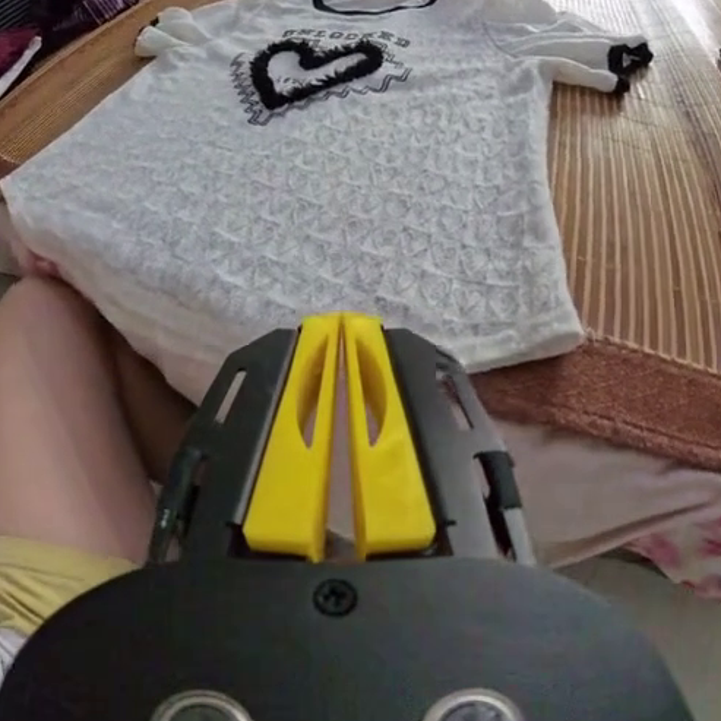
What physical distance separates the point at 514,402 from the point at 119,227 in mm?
385

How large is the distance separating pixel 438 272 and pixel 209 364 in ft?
0.642

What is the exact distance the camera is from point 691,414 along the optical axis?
0.227 m

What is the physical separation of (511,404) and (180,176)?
37.8 cm

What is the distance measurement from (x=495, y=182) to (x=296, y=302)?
0.207 metres

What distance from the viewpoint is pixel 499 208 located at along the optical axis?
1.048 ft

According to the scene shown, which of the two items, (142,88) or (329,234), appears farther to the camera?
(142,88)

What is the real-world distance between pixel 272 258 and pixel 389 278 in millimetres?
98

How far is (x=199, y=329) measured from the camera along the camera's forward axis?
31.8 cm

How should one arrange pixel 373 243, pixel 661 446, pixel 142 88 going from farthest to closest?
pixel 142 88 > pixel 373 243 > pixel 661 446

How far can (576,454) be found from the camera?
24.2 centimetres

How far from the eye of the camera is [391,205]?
335 millimetres

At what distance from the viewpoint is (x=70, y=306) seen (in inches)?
15.73

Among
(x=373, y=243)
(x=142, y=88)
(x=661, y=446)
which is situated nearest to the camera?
(x=661, y=446)

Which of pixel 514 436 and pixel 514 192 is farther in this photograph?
pixel 514 192

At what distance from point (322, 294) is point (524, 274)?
0.153m

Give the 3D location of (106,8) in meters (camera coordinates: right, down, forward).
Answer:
(-0.711, -0.928, 0.707)

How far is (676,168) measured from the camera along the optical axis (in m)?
0.321

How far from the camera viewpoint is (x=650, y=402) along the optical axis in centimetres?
23.5

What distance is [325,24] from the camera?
0.515 metres

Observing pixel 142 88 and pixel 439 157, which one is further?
pixel 142 88

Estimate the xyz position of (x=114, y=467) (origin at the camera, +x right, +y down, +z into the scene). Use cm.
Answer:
(-22.7, 11.0, 34.6)

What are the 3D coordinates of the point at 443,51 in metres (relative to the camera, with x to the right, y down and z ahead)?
(0.123, -0.417, 0.454)
